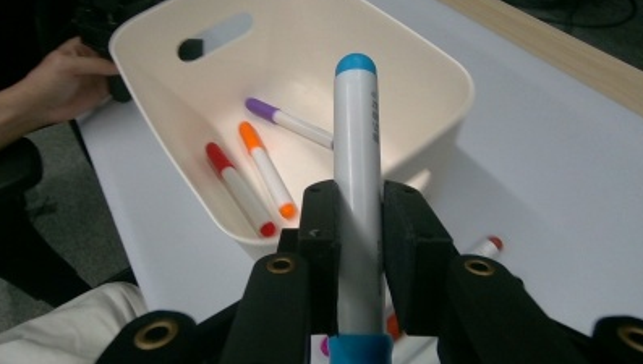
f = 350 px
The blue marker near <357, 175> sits 101 mm from the camera.
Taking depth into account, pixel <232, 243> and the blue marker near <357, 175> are 267 mm apart.
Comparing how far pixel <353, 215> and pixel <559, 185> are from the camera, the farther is pixel <559, 185>.
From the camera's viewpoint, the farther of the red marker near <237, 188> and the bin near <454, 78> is the red marker.
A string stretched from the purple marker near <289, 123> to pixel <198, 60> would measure 111 mm.
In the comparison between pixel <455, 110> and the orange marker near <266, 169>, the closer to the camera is pixel <455, 110>.
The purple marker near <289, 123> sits 388 mm from the camera.
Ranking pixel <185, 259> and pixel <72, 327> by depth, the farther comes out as pixel <72, 327>.
